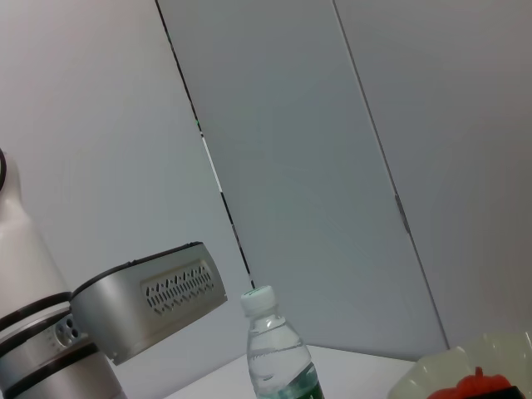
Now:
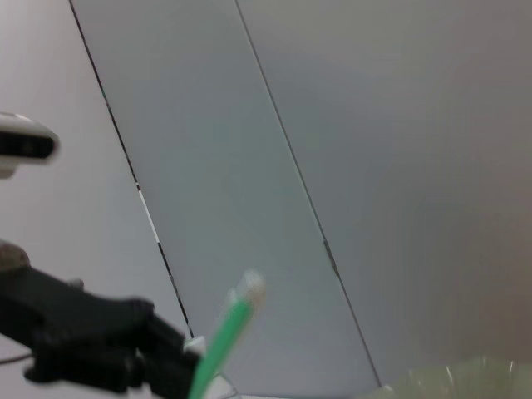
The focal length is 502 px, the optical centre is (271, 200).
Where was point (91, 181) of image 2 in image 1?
[156, 128]
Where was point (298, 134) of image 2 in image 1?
[374, 80]
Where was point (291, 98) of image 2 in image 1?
[368, 40]
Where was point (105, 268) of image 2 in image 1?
[170, 215]
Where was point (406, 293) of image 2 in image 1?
[485, 253]
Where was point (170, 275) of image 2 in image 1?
[232, 224]
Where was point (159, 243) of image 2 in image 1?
[222, 193]
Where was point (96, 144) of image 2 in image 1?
[162, 90]
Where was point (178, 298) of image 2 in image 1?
[239, 246]
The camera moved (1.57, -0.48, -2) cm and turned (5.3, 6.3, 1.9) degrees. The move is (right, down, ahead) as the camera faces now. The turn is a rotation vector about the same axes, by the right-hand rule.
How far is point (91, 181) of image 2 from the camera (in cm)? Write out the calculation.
Match in image 1: (156, 128)
Lens distortion: small
Without the rotation = (156, 128) rotated by (-5.3, -6.3, -1.9) degrees = (96, 178)
Shift in x = 96 - 91 = 5 px, too small to triangulate
Estimated depth ≈ 88.2 cm
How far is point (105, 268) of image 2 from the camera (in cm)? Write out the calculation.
Match in image 1: (170, 215)
Lens distortion: small
Without the rotation = (170, 215) rotated by (-5.3, -6.3, -1.9) degrees = (111, 267)
Shift in x = 111 - 105 = 6 px, too small to triangulate
Estimated depth ≈ 86.7 cm
